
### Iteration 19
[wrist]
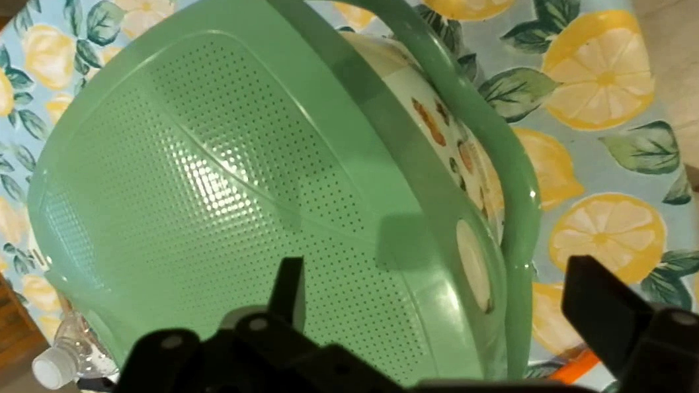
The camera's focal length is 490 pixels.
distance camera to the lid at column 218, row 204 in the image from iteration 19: 8.0 inches
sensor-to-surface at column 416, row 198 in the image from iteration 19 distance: 7.3 inches

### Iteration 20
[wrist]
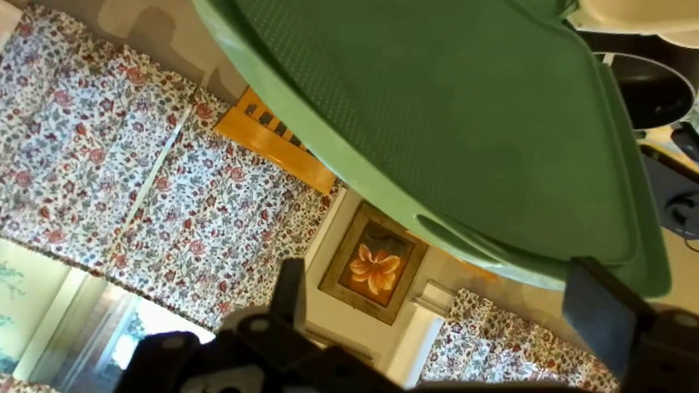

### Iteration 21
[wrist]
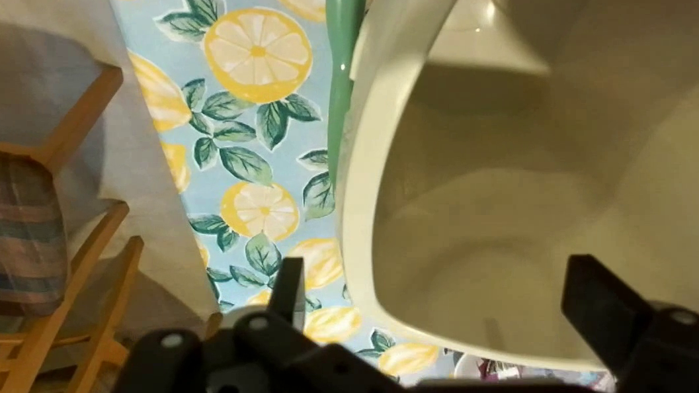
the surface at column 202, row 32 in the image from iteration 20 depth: 68.9 inches
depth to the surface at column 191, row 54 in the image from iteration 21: 14.8 inches
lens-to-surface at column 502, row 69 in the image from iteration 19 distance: 13.7 inches
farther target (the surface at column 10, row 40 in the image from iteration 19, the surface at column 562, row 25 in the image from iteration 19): the surface at column 10, row 40 in the image from iteration 19
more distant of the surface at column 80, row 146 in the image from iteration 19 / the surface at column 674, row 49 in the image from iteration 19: the surface at column 674, row 49 in the image from iteration 19
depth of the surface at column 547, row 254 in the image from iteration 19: 15.2 inches
